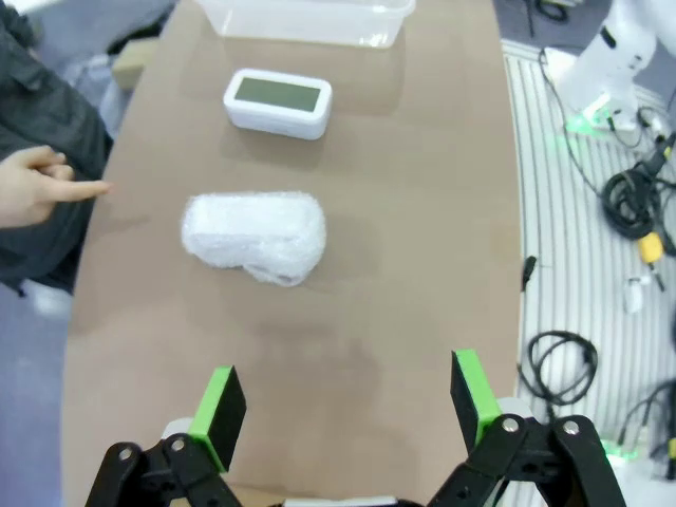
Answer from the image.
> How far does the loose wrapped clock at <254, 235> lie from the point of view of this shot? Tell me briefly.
381 millimetres from the camera.
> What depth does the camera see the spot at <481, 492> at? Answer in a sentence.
The depth is 74 millimetres.
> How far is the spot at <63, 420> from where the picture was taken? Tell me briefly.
Close to 396 millimetres.
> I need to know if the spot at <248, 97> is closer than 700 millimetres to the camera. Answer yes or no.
yes
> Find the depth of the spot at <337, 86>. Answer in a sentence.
That's 520 millimetres.
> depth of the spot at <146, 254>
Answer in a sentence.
That's 453 millimetres.
